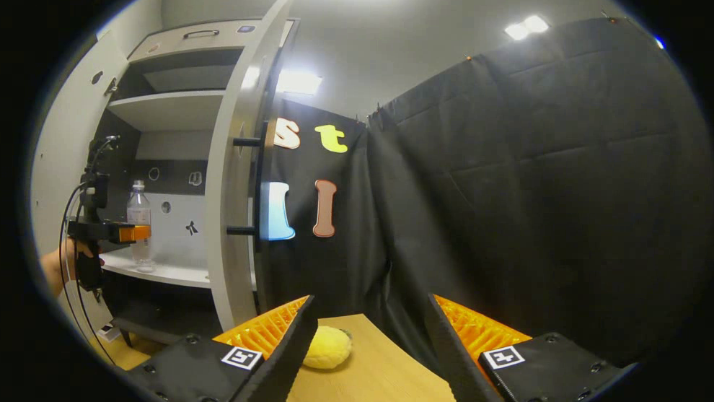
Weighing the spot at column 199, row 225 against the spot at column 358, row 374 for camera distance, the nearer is the spot at column 358, row 374.
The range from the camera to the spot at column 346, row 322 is 35 in.
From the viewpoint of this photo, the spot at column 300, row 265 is 39 in away.
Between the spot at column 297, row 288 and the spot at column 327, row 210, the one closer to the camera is the spot at column 297, row 288.
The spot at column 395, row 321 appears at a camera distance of 41 in.
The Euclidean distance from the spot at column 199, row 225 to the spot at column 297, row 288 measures 22 in.
